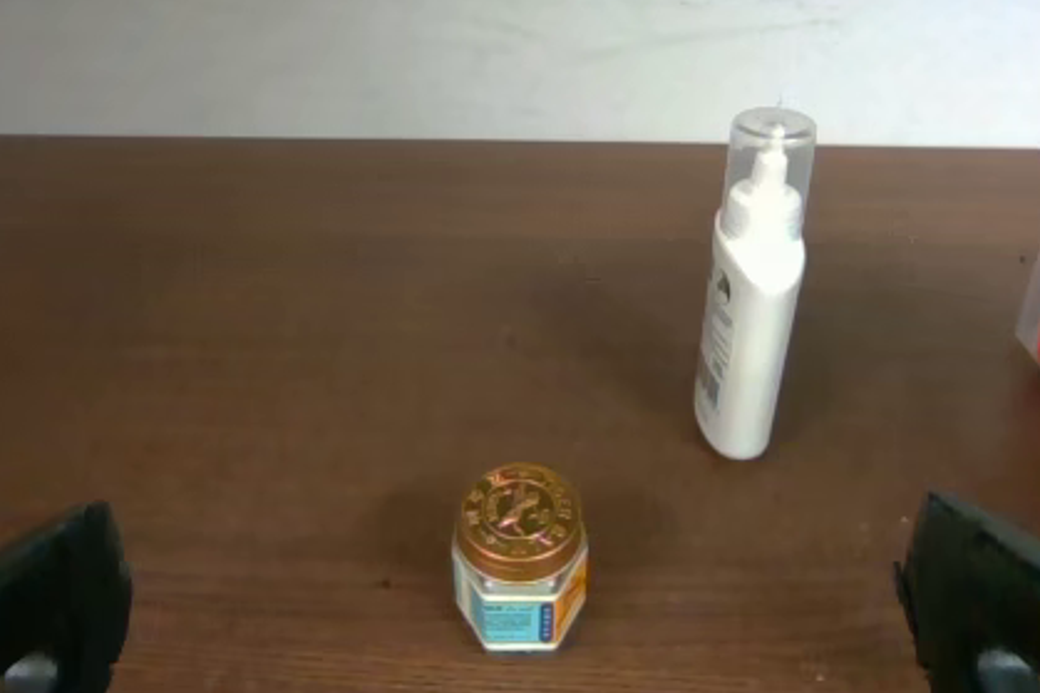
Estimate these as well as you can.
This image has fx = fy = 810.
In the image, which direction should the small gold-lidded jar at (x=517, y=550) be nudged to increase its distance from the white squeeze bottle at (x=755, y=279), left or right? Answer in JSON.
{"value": "left"}
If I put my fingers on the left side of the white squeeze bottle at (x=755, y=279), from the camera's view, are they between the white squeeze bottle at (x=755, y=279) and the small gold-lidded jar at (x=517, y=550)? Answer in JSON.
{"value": "yes"}
